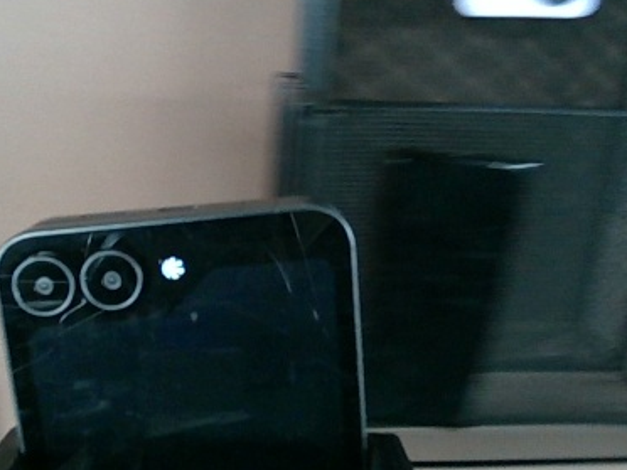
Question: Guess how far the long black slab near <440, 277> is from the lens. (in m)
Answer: About 0.359 metres.

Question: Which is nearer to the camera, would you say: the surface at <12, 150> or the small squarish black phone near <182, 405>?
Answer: The small squarish black phone near <182, 405>.

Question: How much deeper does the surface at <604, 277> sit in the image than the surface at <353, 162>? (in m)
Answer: About 0.183 metres.

